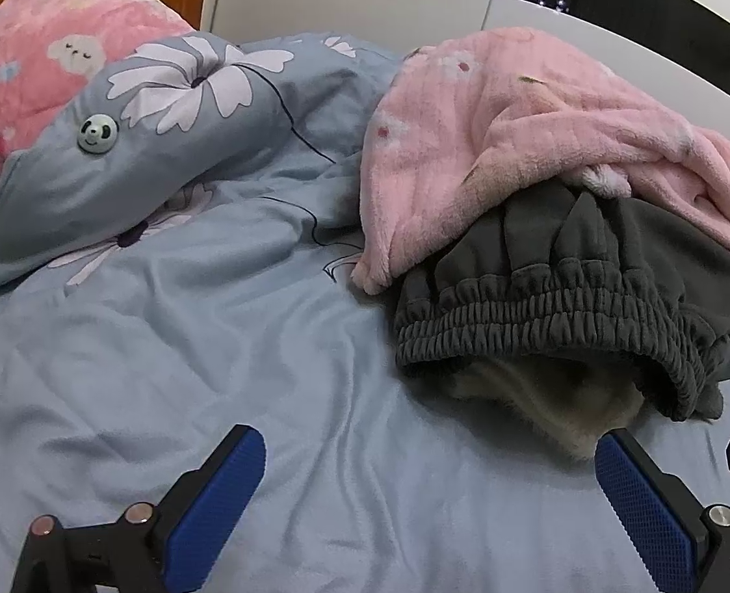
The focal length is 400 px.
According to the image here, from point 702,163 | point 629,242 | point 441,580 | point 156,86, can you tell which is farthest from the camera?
point 156,86

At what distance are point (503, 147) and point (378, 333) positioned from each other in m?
0.13

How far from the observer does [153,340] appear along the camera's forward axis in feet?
0.58

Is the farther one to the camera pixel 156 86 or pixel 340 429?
pixel 156 86

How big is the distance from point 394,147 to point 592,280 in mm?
158

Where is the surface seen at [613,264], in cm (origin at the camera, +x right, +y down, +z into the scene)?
(10.7, -1.5, 14.9)

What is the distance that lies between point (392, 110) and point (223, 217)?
0.14 metres

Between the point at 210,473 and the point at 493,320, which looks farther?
the point at 493,320

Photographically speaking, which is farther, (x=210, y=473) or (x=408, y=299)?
(x=408, y=299)

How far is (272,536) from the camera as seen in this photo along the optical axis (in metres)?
0.13

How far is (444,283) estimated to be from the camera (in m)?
0.21

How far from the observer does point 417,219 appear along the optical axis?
8.94 inches

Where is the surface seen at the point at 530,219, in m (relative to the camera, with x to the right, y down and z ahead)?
(0.083, -0.040, 0.187)

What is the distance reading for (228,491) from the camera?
0.09 m

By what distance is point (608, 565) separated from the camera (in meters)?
0.12

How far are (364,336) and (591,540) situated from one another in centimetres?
15.6

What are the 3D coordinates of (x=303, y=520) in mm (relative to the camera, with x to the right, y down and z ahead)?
(-26, 84, 134)

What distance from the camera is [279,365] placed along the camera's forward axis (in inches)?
7.54

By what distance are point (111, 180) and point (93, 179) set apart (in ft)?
0.05

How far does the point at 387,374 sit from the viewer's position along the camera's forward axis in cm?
20.0

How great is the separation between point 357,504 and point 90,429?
0.12 metres

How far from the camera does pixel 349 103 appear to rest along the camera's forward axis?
1.214 feet

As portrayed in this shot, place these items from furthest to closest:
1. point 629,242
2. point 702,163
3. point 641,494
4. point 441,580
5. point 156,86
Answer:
1. point 156,86
2. point 702,163
3. point 629,242
4. point 441,580
5. point 641,494
